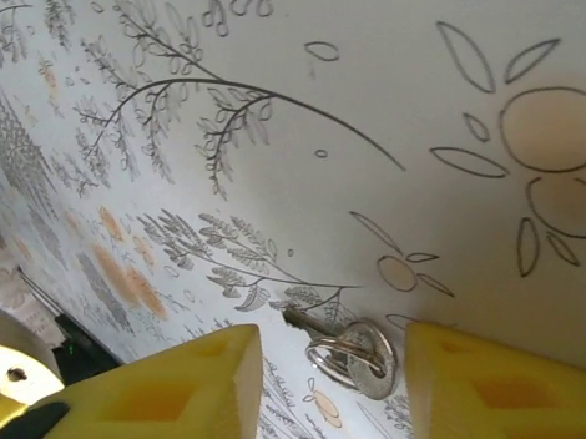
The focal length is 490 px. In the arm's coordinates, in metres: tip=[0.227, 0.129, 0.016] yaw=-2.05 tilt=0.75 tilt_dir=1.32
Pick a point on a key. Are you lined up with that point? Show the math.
Key: pixel (350, 349)
Where the gripper would land if lowered vertically: (371, 311)
Offset right in the image ≈ -0.005 m
Offset up in the image ≈ -0.017 m
Image right, in the arm's axes = (cos(yaw), sin(yaw)) = (cos(-2.05), sin(-2.05)) = (-0.461, -0.887)
Image up, in the arm's axes = (-sin(yaw), cos(yaw)) = (0.887, -0.461)
Move = offset right × image right + offset up × image up = -0.005 × (-0.461, -0.887) + (-0.017) × (0.887, -0.461) = (-0.013, 0.012) m
New position = tip + move = (0.227, 0.129) + (-0.013, 0.012) = (0.214, 0.141) m
Length of the move = √((-0.013)² + 0.012²) = 0.018 m
Lined up (within 0.02 m)? 0.018 < 0.02, so yes
